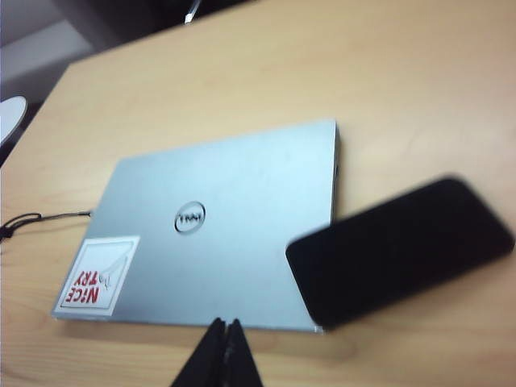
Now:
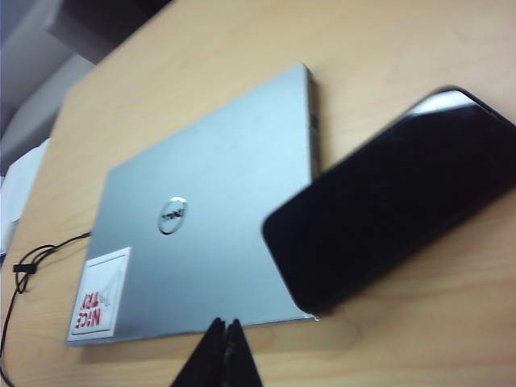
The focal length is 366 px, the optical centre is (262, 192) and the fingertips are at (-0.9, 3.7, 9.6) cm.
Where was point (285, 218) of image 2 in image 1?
[310, 246]
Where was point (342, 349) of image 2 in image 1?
[337, 361]
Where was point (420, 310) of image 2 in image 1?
[407, 341]
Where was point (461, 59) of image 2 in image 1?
[464, 153]
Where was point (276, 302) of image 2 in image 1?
[289, 313]
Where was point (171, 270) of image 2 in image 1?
[183, 266]
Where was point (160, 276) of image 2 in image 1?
[170, 270]
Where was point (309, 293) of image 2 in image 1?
[324, 310]
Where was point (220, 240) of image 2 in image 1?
[238, 250]
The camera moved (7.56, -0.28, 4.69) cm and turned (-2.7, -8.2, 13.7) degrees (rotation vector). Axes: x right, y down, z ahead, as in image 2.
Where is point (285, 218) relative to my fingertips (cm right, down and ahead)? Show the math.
Match in image 1: (310, 246)
Lens distortion: small
With the camera's turn undone = (310, 246) rotated by (2.7, 8.2, -13.7) degrees = (374, 210)
Disparity in x = 374 - 285 = 89 px
Pixels from centre = 374 - 262 = 112 px
Depth = (focal length * move right - pixels from centre * move ahead) / disparity = (366 * 7.56 - 112 * 4.69) / 89 = (2766.96 - 525.28) / 89 = 2241.68 / 89 = 25.2 cm
Right of the camera = (x - centre x) * depth / focal length = (285 - 262) * 25.2 / 366 = 1.6 cm
Down from the camera = (y - centre y) * depth / focal length = (218 - 192) * 25.2 / 366 = 1.8 cm
From the fingertips = (right, down, depth) - fingertips = (1.6, 1.8, 25.2) - (-0.9, 3.7, 9.6) = (2.5, -1.9, 15.6) cm
Between the fingers? no
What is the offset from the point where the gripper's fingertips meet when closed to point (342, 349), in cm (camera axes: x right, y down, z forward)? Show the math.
Match in image 1: (337, 361)
Lens distortion: small
With the camera's turn undone = (337, 361) rotated by (2.7, 8.2, -13.7) degrees = (429, 319)
Disparity in x = 429 - 342 = 87 px
Pixels from centre = 429 - 262 = 167 px
Depth = (focal length * move right - pixels from centre * move ahead) / disparity = (366 * 7.56 - 167 * 4.69) / 87 = (2766.96 - 783.23) / 87 = 1983.73 / 87 = 22.8 cm
Right of the camera = (x - centre x) * depth / focal length = (342 - 262) * 22.8 / 366 = 5.0 cm
Down from the camera = (y - centre y) * depth / focal length = (349 - 192) * 22.8 / 366 = 9.8 cm
From the fingertips = (right, down, depth) - fingertips = (5.0, 9.8, 22.8) - (-0.9, 3.7, 9.6) = (5.9, 6.1, 13.2) cm
Between the fingers? no
